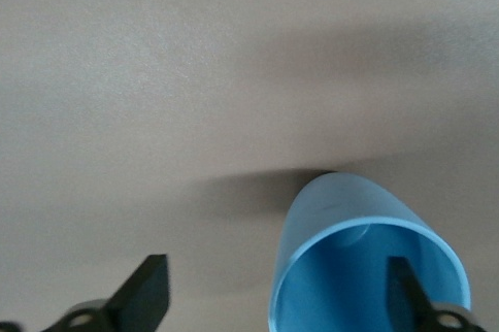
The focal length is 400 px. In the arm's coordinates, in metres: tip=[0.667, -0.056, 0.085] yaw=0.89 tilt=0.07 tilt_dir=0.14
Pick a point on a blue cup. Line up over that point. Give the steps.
Blue cup: at (345, 224)
Spot straight below the gripper: (277, 282)
Gap right in the image ≈ 0.025 m
Gap up in the image ≈ 0.032 m
Image right, in the arm's axes = (cos(yaw), sin(yaw)) = (cos(0.89), sin(0.89)) = (0.629, 0.777)
Image up, in the arm's axes = (-sin(yaw), cos(yaw)) = (-0.777, 0.629)
Move = gap right * image right + gap up * image up = 0.025 * (0.629, 0.777) + 0.032 * (-0.777, 0.629) = (-0.009, 0.040) m
Goal = tip + move = (0.667, -0.056) + (-0.009, 0.040) = (0.658, -0.016) m
Length of the move = sqrt((-0.009)^2 + 0.040^2) = 0.041 m
Lined up already (within 0.02 m)? 0.041 >= 0.02, so no
